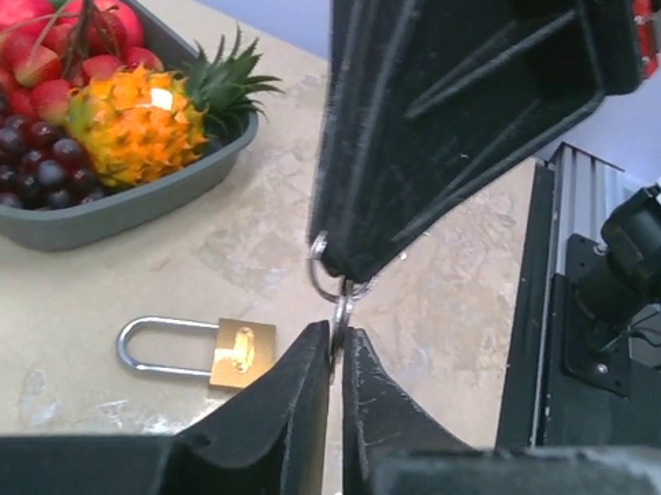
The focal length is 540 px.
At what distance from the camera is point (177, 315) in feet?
1.41

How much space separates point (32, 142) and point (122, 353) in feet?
0.57

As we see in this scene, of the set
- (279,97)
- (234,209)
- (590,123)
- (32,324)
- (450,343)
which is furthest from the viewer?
(590,123)

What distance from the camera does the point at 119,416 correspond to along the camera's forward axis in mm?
371

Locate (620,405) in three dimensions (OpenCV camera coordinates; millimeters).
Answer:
(268, 146, 472)

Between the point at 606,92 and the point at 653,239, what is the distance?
0.37 m

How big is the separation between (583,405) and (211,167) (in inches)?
15.44

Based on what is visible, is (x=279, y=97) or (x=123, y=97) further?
(x=279, y=97)

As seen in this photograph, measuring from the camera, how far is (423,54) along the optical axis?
0.371ft

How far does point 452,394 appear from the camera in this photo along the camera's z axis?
446 millimetres

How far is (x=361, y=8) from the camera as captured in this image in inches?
4.56

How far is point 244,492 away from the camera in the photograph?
0.04 meters

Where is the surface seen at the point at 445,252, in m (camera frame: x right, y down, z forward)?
(0.121, 0.005, 0.555)

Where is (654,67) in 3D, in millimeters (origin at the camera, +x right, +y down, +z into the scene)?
(80, -44, 126)

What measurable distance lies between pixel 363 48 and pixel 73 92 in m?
0.39

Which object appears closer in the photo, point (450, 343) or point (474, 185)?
point (474, 185)

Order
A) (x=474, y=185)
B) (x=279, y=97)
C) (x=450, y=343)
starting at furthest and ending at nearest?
(x=279, y=97)
(x=450, y=343)
(x=474, y=185)

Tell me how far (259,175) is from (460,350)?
10.47 inches

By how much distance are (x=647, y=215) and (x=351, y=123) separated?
16.77 inches

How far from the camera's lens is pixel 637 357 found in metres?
0.52

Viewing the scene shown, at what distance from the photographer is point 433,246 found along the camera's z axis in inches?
21.87

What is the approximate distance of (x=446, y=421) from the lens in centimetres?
42.9

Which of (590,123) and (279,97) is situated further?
(590,123)
